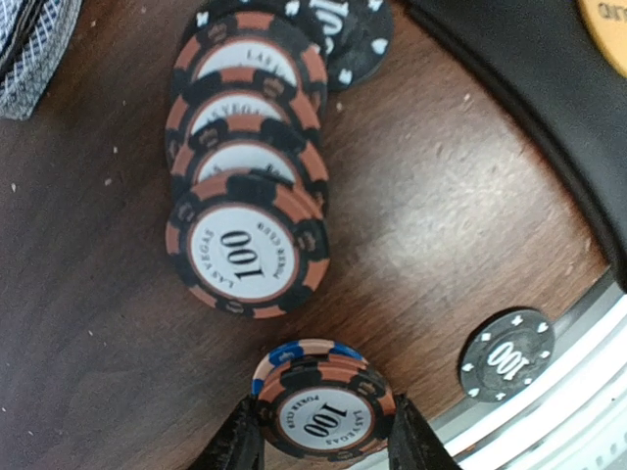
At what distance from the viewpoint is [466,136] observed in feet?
0.264

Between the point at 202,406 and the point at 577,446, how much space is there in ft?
0.589

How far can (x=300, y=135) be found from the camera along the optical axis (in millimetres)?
70

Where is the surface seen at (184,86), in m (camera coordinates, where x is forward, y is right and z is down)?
(0.070, -0.034, -0.039)

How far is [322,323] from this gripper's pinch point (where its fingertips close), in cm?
2.9

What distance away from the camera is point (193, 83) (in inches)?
2.67

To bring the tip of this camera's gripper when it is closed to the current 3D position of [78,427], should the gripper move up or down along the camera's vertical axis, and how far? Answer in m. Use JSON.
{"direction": "down", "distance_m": 0.034}

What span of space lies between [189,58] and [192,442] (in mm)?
132

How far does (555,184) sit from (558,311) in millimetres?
45

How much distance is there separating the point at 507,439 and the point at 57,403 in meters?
0.203

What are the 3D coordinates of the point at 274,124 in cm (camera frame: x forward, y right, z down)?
(6.8, -1.1, -2.6)

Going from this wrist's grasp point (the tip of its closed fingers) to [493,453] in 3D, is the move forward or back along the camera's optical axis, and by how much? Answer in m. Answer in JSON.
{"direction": "forward", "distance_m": 0.018}

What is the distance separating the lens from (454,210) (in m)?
0.086

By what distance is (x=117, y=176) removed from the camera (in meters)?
0.083

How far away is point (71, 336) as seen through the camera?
0.317 ft

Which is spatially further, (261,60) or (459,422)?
(459,422)

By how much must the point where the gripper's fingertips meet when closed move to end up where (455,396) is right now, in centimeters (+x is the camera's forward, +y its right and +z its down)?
(0.8, 4.6, 0.1)

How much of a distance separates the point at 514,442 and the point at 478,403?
0.038m

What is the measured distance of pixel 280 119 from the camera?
0.070 m

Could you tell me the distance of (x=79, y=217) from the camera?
86 millimetres

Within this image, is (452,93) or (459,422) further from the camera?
(459,422)

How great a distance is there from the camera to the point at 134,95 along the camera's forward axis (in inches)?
3.03

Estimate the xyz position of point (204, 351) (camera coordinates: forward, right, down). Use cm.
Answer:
(9.6, -3.8, 3.4)

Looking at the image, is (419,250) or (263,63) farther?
(419,250)

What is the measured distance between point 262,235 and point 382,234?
0.033 meters
